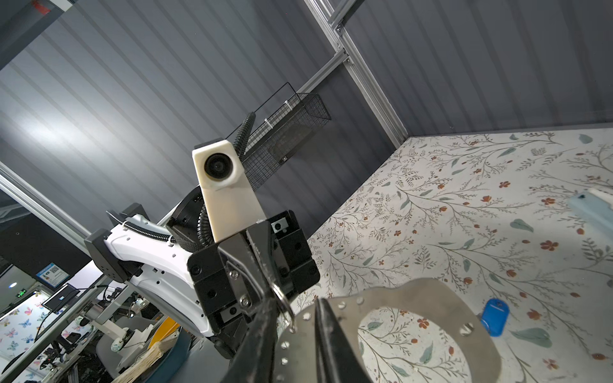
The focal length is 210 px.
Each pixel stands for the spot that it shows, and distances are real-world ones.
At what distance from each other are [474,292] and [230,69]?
79.3cm

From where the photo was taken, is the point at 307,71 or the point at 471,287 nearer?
the point at 471,287

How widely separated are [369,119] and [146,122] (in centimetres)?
77.3

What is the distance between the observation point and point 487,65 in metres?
0.469

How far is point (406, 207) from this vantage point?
1.782ft

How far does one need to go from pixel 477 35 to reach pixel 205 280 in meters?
0.641

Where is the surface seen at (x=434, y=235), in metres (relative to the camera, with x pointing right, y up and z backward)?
(0.281, -0.093, -0.434)

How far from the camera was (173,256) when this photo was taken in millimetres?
330

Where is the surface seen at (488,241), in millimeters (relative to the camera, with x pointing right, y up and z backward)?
(321, -86, -357)

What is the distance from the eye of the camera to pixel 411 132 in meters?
0.818

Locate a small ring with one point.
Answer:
(283, 303)

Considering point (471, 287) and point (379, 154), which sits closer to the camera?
point (471, 287)

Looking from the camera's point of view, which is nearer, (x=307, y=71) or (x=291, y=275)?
(x=291, y=275)

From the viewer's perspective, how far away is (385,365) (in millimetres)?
330

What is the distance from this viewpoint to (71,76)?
610 mm

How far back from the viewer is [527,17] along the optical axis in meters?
0.372

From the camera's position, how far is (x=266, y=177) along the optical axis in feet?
2.348

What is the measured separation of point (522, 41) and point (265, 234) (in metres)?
0.580
